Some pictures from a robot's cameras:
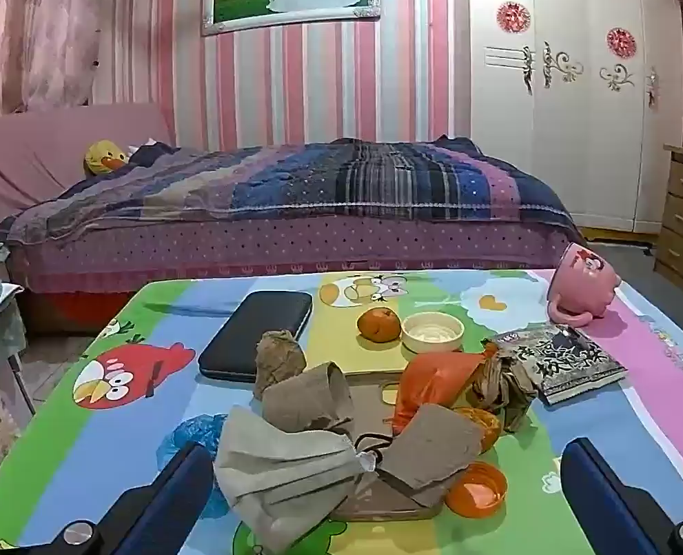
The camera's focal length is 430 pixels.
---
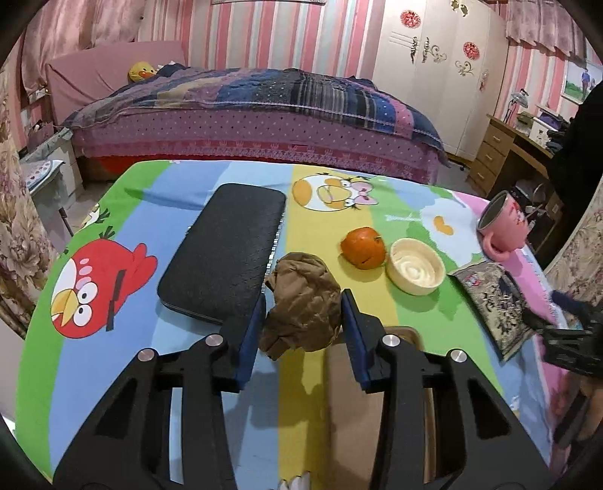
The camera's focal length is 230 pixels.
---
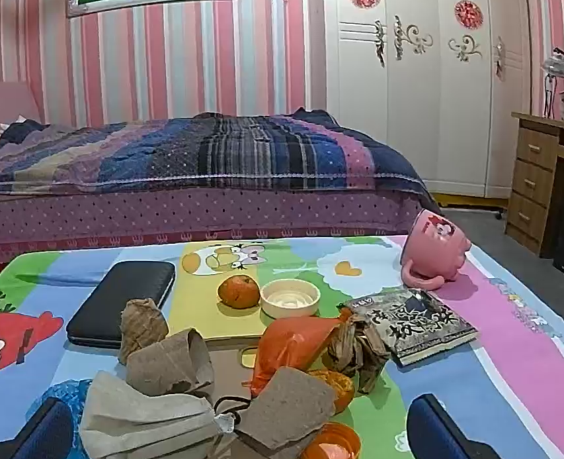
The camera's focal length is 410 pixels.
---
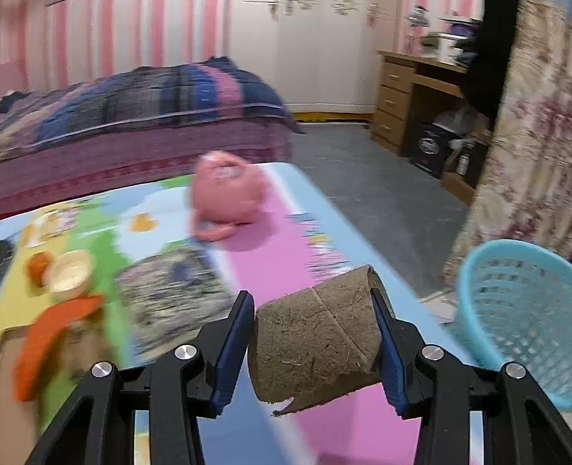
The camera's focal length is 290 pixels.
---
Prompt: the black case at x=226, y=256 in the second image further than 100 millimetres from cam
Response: yes

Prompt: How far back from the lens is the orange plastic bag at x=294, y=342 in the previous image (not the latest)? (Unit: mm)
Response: 292 millimetres, roughly.

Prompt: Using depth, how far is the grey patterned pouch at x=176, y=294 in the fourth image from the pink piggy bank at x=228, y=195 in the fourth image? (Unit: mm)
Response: The distance is about 120 millimetres.

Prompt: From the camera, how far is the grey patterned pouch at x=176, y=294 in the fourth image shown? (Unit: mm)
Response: 235 millimetres from the camera.

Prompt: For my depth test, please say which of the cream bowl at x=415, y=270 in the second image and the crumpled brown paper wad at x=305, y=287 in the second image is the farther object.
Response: The cream bowl, it's more distant.

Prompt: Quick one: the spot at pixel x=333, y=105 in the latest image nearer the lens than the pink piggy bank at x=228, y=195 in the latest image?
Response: no

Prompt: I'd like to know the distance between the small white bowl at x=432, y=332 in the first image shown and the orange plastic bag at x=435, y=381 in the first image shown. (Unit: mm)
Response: Roughly 134 millimetres.

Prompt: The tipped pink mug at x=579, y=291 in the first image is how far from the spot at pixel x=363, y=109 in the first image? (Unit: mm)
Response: I get 2823 millimetres.

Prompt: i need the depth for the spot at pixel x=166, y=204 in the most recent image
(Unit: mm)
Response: The depth is 367 millimetres.

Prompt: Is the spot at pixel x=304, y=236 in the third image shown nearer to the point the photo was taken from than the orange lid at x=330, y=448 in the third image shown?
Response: no

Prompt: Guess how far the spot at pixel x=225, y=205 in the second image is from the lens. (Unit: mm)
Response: 222 millimetres, roughly.

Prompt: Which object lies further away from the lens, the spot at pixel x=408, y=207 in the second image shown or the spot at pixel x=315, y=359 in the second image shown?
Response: I think the spot at pixel x=408, y=207 in the second image shown.

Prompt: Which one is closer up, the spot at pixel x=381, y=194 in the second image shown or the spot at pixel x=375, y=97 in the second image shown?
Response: The nearer one is the spot at pixel x=381, y=194 in the second image shown.

